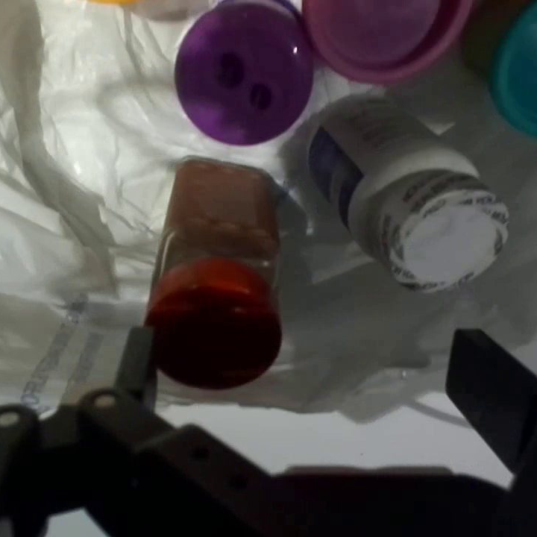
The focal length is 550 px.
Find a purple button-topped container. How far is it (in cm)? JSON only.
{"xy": [244, 74], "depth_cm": 17.5}
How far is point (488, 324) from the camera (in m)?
0.181
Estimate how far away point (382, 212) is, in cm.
17.8
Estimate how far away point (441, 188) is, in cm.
16.7
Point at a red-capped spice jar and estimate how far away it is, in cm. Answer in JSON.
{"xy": [218, 254], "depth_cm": 17.8}
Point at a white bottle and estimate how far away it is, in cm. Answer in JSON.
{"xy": [416, 202], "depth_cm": 16.8}
